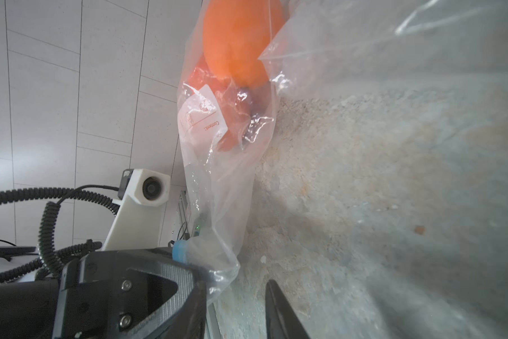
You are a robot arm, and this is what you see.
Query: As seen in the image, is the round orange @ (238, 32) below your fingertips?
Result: No.
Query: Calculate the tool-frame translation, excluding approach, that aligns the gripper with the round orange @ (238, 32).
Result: Left 0.001 m, up 0.114 m.
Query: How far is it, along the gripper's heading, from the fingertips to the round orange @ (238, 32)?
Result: Approx. 0.108 m.
